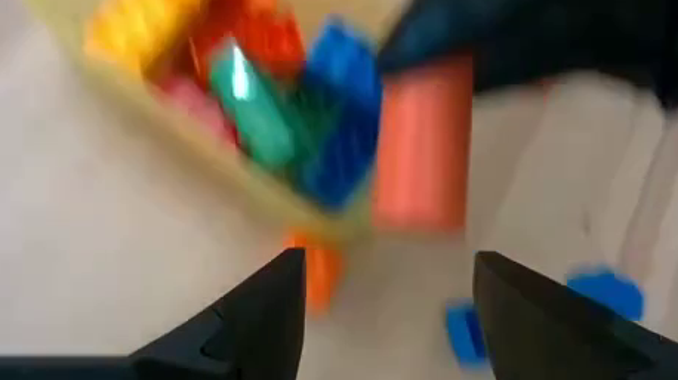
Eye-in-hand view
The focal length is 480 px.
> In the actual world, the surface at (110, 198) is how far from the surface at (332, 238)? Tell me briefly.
Somewhere around 11.7 centimetres.
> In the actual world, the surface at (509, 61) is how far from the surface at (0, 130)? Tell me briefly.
Somewhere around 24.2 centimetres.
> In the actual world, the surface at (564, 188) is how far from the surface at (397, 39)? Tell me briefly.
Somewhere around 24.6 centimetres.
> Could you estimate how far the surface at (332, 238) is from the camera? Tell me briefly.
It's 25.8 centimetres away.
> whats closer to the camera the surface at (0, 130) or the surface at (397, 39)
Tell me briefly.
That's the surface at (397, 39).
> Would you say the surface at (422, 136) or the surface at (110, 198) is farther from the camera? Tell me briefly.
That's the surface at (110, 198).
